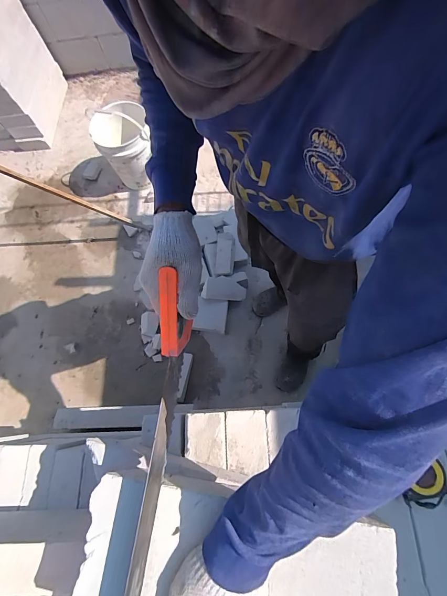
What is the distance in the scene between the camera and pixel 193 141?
0.431 metres

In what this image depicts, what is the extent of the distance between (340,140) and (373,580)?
47.2 cm

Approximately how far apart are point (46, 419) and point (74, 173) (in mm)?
1337

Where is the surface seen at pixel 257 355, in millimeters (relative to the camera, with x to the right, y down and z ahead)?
(152, 256, 1354)

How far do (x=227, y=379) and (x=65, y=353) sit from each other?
0.767 m

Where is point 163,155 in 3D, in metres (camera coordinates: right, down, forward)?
(-0.080, -0.191, 0.409)

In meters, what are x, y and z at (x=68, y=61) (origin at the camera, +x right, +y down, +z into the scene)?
(-0.956, -1.462, 1.893)

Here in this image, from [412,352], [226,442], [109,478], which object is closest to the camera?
[412,352]

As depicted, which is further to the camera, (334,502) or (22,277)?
(22,277)

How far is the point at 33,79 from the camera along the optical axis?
5.570ft

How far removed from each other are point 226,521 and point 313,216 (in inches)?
13.32

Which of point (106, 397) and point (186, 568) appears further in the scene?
point (106, 397)

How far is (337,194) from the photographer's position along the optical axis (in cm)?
23.9

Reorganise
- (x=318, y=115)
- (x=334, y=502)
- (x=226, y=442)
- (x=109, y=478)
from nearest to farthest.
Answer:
(x=318, y=115) → (x=334, y=502) → (x=109, y=478) → (x=226, y=442)

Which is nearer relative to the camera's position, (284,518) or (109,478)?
(284,518)

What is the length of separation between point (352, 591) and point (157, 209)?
1.729 feet

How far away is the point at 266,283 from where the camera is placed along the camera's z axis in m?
1.444

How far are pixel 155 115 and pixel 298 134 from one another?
28.7cm

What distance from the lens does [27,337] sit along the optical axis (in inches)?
57.86

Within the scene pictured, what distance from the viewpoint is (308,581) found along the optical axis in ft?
1.201

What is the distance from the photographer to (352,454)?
0.697 feet

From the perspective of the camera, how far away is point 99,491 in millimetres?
417

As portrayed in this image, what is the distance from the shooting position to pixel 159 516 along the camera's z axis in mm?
403
